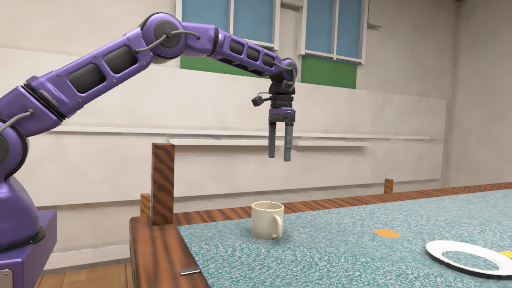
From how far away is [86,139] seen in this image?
2.002 meters

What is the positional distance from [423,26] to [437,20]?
0.901 ft

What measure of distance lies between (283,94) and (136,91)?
1.628 meters

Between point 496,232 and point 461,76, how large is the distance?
3543 mm

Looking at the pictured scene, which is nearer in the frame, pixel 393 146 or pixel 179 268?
pixel 179 268

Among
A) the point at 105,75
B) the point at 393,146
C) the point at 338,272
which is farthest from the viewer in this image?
the point at 393,146

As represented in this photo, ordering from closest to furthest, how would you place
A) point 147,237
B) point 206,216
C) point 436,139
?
point 147,237
point 206,216
point 436,139

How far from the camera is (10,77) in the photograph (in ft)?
5.911

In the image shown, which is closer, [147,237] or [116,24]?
[147,237]

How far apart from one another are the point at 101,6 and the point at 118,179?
1223mm

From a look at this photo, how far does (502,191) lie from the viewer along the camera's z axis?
5.102 ft

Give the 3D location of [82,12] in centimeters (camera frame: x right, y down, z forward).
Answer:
(-118.6, -89.9, 198.8)

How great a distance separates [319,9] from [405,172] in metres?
2.093

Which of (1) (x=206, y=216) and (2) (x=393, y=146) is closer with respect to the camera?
(1) (x=206, y=216)

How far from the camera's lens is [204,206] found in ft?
8.078

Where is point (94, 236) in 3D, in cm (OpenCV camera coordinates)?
(-117.7, 67.4, 212.0)

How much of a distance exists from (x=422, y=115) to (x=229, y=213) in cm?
328.2

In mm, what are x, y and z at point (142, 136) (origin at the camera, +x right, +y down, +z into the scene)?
(-841, -56, 2155)

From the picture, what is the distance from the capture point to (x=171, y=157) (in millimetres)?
876

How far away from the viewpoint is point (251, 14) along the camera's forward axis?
2.495m

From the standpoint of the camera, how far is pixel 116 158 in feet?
6.859

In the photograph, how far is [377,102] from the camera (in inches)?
124.07

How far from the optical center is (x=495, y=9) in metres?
3.364
